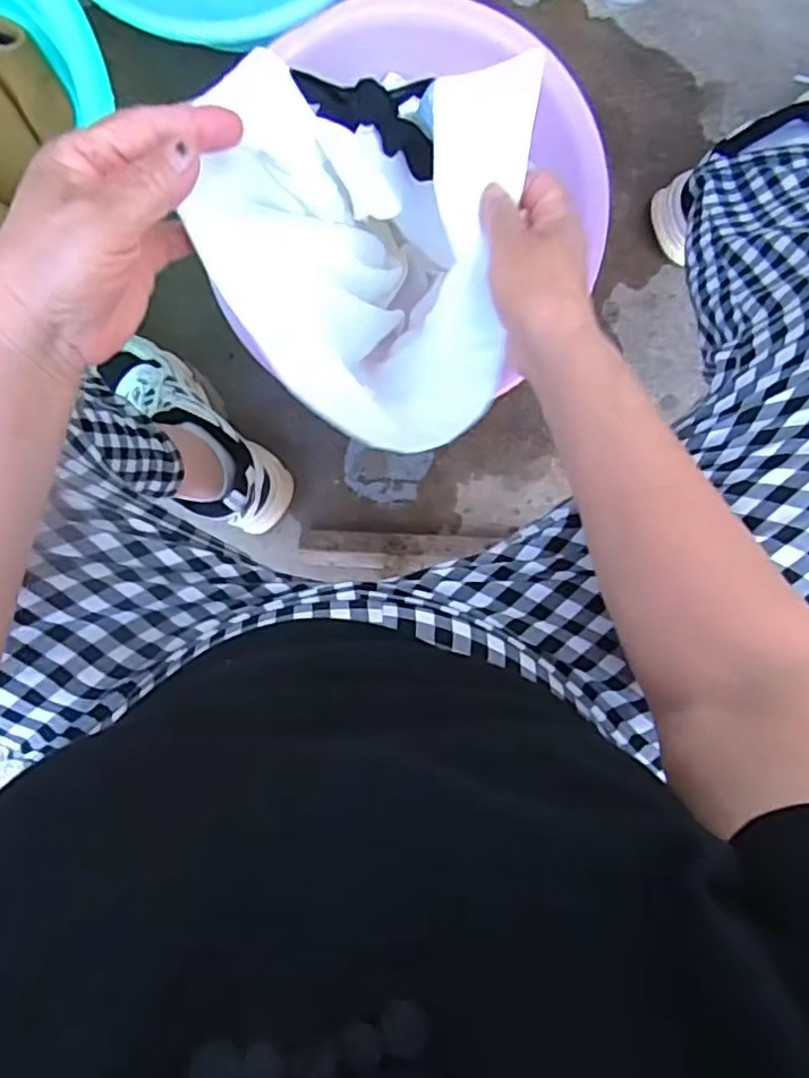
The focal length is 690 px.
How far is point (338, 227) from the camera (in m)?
0.311
